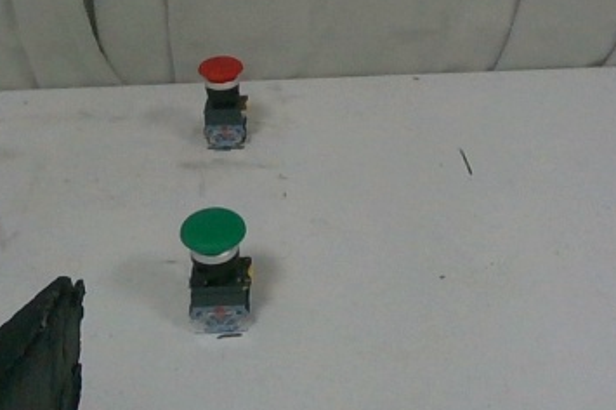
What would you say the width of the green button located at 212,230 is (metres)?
0.038 m

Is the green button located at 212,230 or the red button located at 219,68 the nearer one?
the green button

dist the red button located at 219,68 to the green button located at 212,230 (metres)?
0.215 m

